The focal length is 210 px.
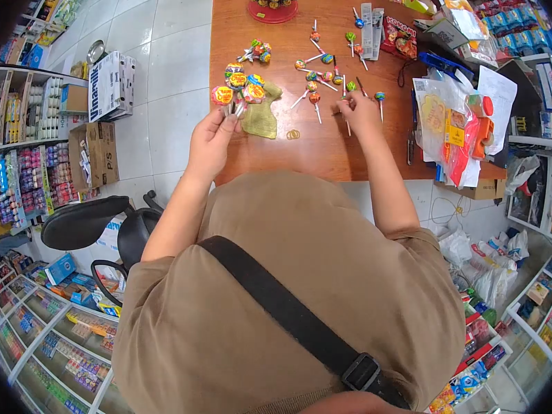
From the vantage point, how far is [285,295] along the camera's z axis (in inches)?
6.21

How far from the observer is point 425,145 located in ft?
1.309

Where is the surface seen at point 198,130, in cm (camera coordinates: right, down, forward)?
(-10.5, -10.3, 26.2)

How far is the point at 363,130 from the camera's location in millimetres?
377

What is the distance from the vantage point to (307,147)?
485 mm

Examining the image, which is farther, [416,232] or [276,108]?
[276,108]

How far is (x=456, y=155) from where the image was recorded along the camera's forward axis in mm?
390

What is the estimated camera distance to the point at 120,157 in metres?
1.264

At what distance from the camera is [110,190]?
4.043 ft

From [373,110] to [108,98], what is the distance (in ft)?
4.806

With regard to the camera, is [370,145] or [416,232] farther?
[370,145]

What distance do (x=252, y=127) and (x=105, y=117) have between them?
1.265 metres

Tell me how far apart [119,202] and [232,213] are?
28.86 inches

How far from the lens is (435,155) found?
392 millimetres

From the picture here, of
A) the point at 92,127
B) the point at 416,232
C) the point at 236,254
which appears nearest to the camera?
the point at 236,254

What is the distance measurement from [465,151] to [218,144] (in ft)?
1.964

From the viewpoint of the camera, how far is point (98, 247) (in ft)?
3.993

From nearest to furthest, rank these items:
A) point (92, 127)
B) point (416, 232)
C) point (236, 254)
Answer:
point (236, 254) → point (416, 232) → point (92, 127)

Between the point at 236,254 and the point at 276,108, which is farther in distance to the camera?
the point at 276,108

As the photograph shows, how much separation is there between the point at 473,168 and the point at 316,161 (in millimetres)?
496

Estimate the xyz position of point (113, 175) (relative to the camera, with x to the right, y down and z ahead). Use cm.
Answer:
(-117.4, -21.2, 118.8)

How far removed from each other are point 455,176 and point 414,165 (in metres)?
0.134

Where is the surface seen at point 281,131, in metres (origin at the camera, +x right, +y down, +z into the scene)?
(0.012, -0.179, 0.480)
